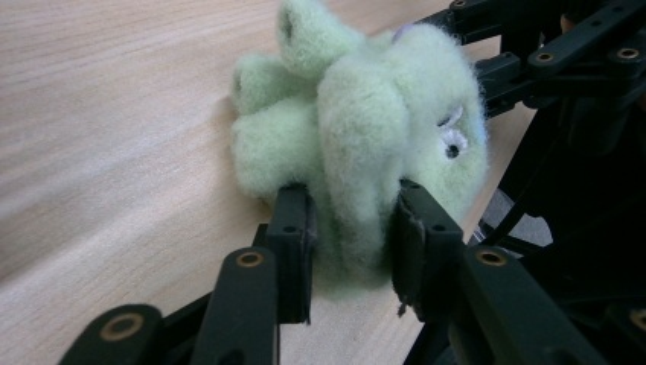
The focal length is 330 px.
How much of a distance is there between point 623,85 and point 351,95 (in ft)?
0.313

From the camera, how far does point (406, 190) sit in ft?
0.288

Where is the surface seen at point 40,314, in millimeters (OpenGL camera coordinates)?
(-64, -30, -74)

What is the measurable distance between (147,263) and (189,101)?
0.054 meters

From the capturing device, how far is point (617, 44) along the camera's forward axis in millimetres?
111

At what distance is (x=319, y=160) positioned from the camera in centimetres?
8.4

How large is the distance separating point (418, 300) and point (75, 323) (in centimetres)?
7.9

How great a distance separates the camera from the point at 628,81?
0.349 ft

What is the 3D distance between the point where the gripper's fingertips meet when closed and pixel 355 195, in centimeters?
3.4

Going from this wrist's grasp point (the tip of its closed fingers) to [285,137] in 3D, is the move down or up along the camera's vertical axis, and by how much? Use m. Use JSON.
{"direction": "up", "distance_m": 0.019}

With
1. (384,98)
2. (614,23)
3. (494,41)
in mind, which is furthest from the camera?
(494,41)

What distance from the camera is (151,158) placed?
0.098 meters

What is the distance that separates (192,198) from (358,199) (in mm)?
52

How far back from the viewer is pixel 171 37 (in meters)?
0.116

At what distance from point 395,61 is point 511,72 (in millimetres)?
60

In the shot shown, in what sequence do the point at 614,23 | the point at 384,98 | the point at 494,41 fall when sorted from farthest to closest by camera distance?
the point at 494,41, the point at 614,23, the point at 384,98

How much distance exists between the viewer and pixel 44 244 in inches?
3.10

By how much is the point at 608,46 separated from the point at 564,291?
11.55 inches

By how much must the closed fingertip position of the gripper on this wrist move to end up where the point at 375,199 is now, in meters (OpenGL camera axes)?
(0.004, 0.003, 0.031)

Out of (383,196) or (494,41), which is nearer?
(383,196)

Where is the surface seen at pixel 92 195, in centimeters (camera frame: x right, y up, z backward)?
(-6.1, -0.3, -8.7)

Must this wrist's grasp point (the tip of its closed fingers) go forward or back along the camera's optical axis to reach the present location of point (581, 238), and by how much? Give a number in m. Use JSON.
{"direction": "forward", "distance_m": 0.200}

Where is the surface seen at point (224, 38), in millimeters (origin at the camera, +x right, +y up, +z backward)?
(-38, 56, -128)

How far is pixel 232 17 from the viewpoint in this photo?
0.134m

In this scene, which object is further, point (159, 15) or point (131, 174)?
point (159, 15)

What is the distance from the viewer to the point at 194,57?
118mm

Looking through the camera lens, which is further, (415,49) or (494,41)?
(494,41)
